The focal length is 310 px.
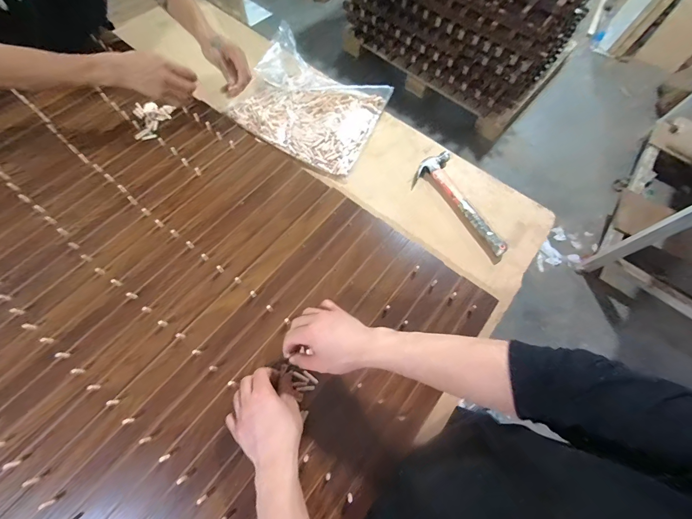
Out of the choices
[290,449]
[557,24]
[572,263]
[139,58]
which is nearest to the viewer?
[290,449]

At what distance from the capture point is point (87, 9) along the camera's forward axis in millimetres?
737

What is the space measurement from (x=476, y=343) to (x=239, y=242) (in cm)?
44.4

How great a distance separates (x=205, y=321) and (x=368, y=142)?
51.4cm

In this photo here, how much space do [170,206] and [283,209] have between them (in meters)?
0.224

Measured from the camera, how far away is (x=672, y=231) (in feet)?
3.896

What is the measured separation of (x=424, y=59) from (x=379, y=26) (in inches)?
12.73

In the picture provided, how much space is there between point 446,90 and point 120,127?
1702 millimetres

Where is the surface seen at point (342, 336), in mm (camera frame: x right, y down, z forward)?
(-5, 105, 419)

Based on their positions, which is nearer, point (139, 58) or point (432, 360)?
point (432, 360)

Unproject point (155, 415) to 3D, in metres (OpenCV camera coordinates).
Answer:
(-0.296, 0.243, 0.475)

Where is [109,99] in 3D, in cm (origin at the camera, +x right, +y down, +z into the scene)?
(-53.8, -36.4, 69.7)

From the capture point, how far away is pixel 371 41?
6.042 feet

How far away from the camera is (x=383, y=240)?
59.4 centimetres

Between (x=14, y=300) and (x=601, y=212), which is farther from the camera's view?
(x=601, y=212)

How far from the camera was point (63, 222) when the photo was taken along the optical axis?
1.897ft

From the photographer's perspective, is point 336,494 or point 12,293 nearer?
point 336,494

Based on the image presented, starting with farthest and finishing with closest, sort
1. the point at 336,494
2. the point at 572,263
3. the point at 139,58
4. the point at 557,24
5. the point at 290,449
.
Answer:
the point at 572,263 > the point at 557,24 > the point at 139,58 > the point at 336,494 > the point at 290,449

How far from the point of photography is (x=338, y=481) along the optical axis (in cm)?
44.4

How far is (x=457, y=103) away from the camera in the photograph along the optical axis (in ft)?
5.861

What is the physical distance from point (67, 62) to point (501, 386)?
902 mm

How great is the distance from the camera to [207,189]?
631mm

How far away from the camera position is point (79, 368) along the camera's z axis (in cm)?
46.9
